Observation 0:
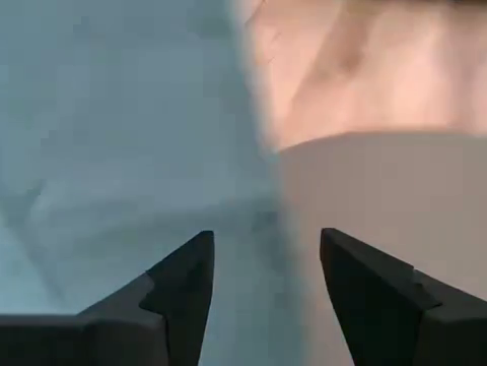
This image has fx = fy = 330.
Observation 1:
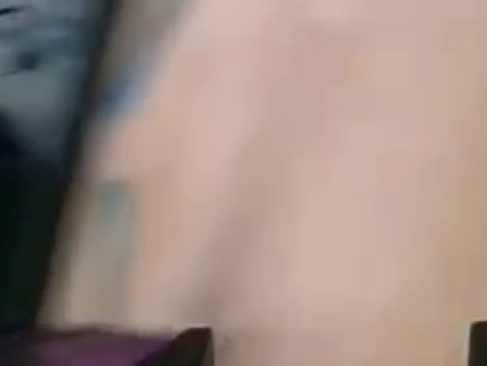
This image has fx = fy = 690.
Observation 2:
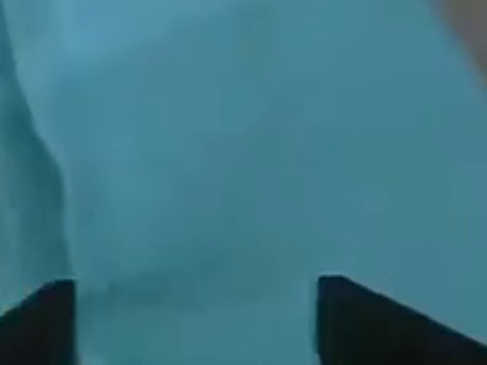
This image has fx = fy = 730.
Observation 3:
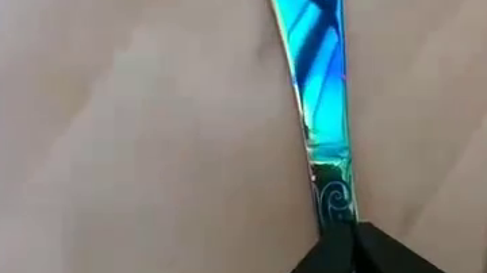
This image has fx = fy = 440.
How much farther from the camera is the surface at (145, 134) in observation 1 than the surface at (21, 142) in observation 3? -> 12.5 inches
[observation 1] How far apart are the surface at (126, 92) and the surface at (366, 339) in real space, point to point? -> About 10.7 inches
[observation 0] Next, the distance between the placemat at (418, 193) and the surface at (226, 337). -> About 5.8 inches
